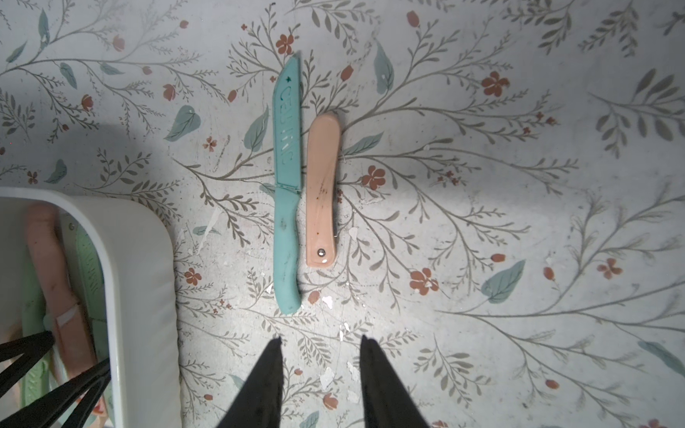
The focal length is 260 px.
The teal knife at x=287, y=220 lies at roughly 18.5 cm from the camera.
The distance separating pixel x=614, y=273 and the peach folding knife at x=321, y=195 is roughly 19.0 cm.
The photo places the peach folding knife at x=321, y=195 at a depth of 17.9 cm.
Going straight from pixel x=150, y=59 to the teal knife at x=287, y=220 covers 16.1 cm.
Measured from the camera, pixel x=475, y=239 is 18.1 cm away.
